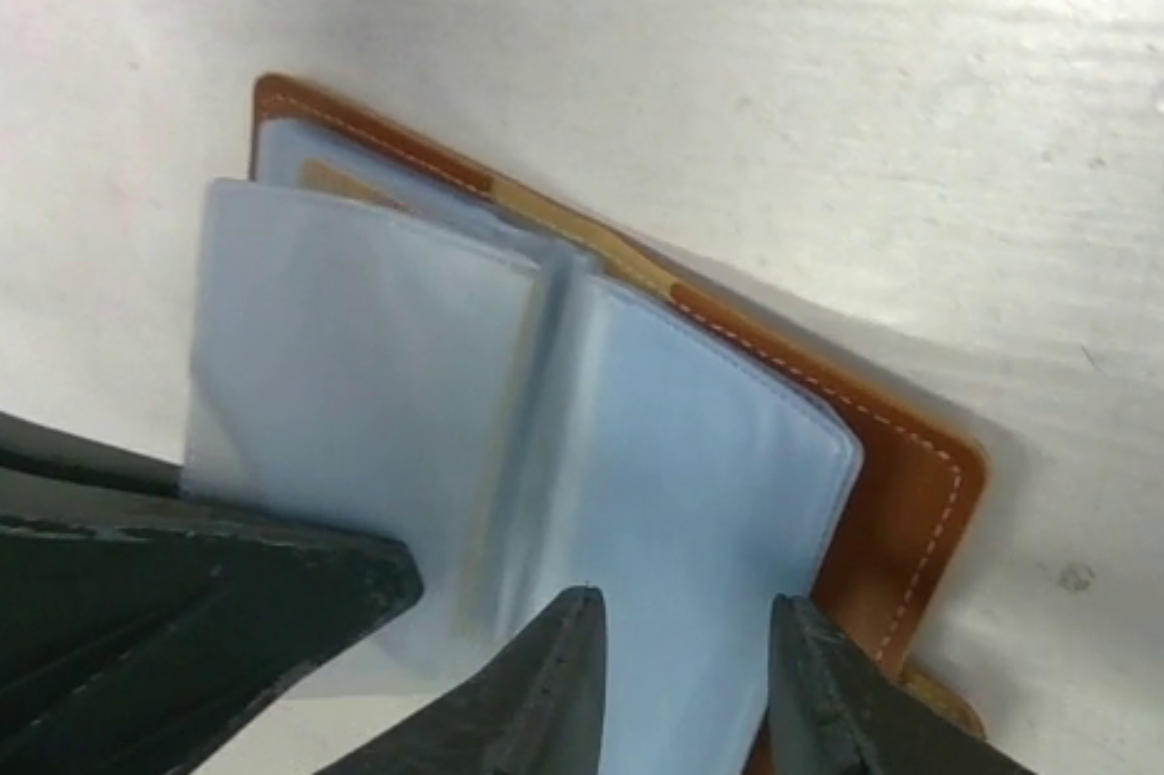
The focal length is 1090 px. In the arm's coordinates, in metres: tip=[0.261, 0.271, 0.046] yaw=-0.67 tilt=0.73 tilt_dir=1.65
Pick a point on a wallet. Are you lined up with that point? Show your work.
Wallet: at (327, 145)
Spot straight below the gripper: (766, 548)
Offset right in the image ≈ -0.102 m
Offset up in the image ≈ 0.057 m
Image right, in the arm's axes = (cos(yaw), sin(yaw)) = (cos(-0.67), sin(-0.67)) = (0.784, -0.621)
Image up, in the arm's axes = (-sin(yaw), cos(yaw)) = (0.621, 0.784)
Move = offset right × image right + offset up × image up = -0.102 × (0.784, -0.621) + 0.057 × (0.621, 0.784) = (-0.045, 0.108) m
Goal = tip + move = (0.261, 0.271) + (-0.045, 0.108) = (0.216, 0.379) m
Distance to move = √((-0.045)² + 0.108²) = 0.117 m
Lined up (within 0.02 m)? 0.117 ≥ 0.02, so no
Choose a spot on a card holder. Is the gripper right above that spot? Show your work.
Card holder: at (459, 399)
Spot straight below the gripper: (766, 548)
Offset right in the image ≈ -0.061 m
Offset up in the image ≈ 0.016 m
Image right, in the arm's axes = (cos(yaw), sin(yaw)) = (cos(-0.67), sin(-0.67)) = (0.784, -0.621)
Image up, in the arm's axes = (-sin(yaw), cos(yaw)) = (0.621, 0.784)
Move = offset right × image right + offset up × image up = -0.061 × (0.784, -0.621) + 0.016 × (0.621, 0.784) = (-0.038, 0.050) m
Goal = tip + move = (0.261, 0.271) + (-0.038, 0.050) = (0.223, 0.321) m
Distance to move = √((-0.038)² + 0.050²) = 0.063 m
Lined up (within 0.02 m)? 0.063 ≥ 0.02, so no
